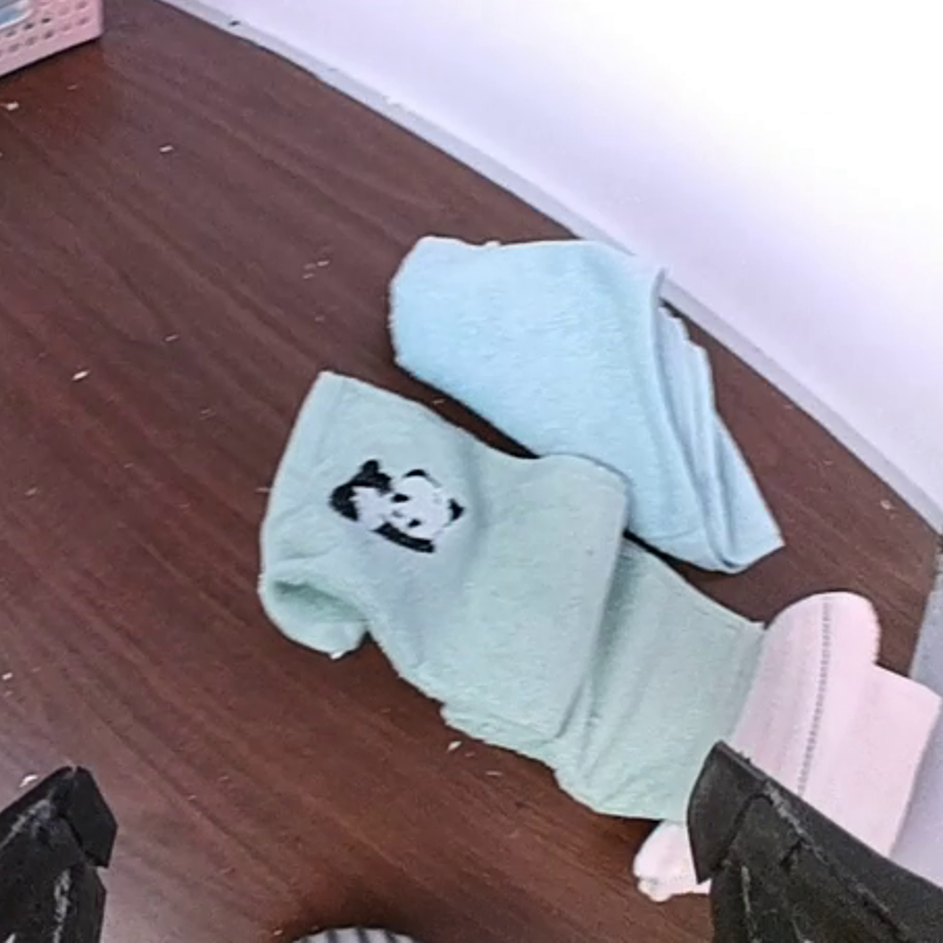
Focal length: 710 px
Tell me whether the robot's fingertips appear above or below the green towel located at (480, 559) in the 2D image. Below
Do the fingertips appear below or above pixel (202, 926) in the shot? Above
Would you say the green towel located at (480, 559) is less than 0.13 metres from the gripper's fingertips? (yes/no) No
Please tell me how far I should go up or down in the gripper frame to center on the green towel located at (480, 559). 0.092 metres down
